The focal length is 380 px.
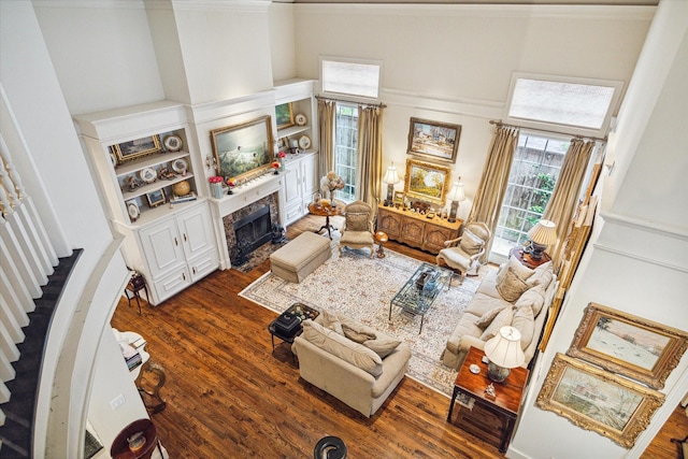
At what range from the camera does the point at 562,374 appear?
3336mm

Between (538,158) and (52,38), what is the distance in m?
7.02

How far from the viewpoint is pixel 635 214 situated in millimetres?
2543

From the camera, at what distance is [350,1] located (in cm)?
687

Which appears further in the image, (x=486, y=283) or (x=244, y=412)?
(x=486, y=283)

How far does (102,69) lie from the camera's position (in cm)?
504

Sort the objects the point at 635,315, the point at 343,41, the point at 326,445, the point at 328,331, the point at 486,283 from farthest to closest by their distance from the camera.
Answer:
the point at 343,41 > the point at 486,283 > the point at 328,331 > the point at 635,315 > the point at 326,445

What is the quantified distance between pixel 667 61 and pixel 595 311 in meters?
1.78

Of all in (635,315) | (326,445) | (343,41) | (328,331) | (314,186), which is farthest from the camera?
(314,186)

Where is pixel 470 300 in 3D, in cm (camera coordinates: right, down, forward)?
(214, 120, 639)

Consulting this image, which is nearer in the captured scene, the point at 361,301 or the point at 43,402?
the point at 43,402

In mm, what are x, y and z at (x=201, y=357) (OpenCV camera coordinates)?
(-2012, 1807, 5336)

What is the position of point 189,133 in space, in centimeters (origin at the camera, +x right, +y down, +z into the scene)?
(-241, -150, 591)

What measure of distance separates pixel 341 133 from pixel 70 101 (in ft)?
16.4

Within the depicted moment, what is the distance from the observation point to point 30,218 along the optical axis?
6.27 feet

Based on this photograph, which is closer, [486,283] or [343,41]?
[486,283]

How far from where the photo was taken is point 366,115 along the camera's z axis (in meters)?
7.59

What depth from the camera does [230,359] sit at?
5309mm

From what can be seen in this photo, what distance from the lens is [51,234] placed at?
2.21m

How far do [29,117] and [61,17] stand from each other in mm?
3446

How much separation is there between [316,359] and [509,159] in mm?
4498

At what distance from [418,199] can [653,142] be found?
17.6 ft

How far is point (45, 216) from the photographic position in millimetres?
2189
